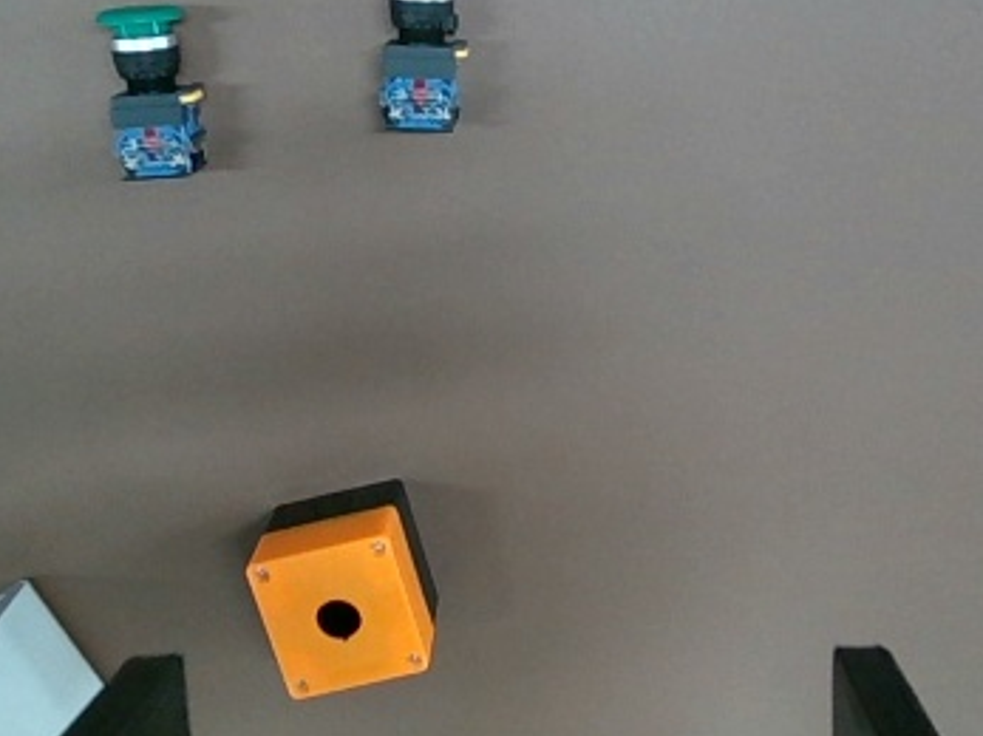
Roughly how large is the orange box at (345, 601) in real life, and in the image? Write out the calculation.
Real size ≈ 9.5 cm
Endpoints: (320, 499), (366, 683)
Size in the image = √((366 - 320)² + (683 - 499)²) = 190 px
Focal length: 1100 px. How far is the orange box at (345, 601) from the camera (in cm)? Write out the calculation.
Distance = focal length · real size / size in the image = 1100 · 9.5 / 190 = 55.0 cm
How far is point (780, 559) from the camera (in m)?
0.607
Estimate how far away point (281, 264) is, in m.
0.552
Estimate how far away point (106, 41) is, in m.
0.520
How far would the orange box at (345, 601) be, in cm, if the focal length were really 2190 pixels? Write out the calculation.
Distance = focal length · real size / size in the image = 2190 · 9.5 / 190 = 109.5 cm
